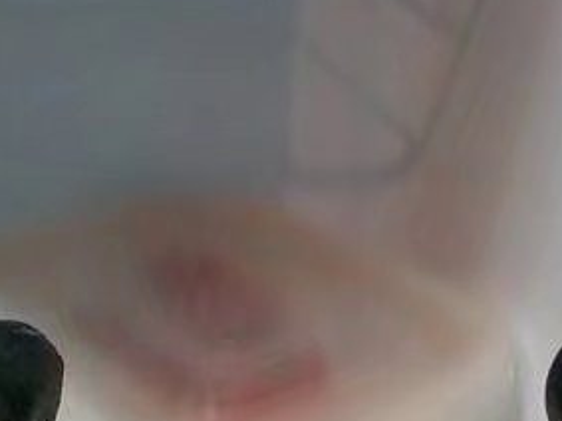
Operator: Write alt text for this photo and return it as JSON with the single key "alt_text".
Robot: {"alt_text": "Blurred close-up of a pale surface with red patches below a grey-blue area, with black gripper tips at the lower left and right edges"}
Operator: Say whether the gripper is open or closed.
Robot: open
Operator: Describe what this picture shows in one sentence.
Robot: A very blurry close-up shows a pale, beige-edged shape with reddish patches, a grey-blue area at the upper left, thin dark lines at the upper right, and a dark gripper tip at each lower side.
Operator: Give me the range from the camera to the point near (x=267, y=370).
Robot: Approx. 25.7 centimeters
